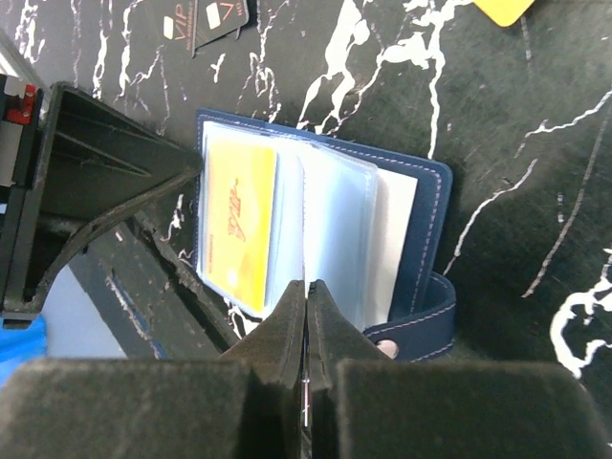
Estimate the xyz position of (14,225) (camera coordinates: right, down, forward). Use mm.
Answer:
(-110, -2, 156)

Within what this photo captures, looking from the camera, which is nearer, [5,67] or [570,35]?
[570,35]

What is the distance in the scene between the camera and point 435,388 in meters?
0.03

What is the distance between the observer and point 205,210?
24.0 cm

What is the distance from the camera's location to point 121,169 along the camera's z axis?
0.20 m

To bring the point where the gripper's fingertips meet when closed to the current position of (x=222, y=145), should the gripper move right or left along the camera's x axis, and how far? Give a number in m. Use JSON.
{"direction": "left", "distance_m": 0.044}

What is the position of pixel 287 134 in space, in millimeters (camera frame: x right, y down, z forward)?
(-9, -44, 195)

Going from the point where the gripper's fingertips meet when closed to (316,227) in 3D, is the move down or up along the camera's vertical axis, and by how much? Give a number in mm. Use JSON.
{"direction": "up", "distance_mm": 22}

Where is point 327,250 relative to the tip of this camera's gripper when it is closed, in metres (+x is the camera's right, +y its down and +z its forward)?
(0.009, -0.012, 0.027)

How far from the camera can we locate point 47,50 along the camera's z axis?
37.1 centimetres

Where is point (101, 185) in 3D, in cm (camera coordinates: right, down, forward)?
(-9.5, -2.1, 19.4)

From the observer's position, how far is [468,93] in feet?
0.47

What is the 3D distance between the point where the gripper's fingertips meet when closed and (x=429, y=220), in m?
0.05

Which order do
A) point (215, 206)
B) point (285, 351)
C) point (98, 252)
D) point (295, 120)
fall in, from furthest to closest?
point (98, 252), point (215, 206), point (295, 120), point (285, 351)

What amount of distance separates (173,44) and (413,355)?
220mm

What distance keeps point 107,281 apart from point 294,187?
10.52 inches

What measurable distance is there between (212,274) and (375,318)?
10.8cm

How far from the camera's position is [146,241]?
336 millimetres

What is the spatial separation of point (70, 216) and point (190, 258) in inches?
4.30

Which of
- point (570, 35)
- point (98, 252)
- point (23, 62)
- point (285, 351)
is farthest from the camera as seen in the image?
point (23, 62)

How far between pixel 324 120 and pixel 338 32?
0.118 ft

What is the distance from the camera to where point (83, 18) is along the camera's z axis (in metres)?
0.31

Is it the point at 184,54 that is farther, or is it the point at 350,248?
the point at 184,54

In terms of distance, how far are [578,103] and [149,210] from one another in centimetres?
26.9

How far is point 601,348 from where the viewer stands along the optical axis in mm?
131

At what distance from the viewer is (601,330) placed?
5.13 inches

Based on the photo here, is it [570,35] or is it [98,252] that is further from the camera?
[98,252]
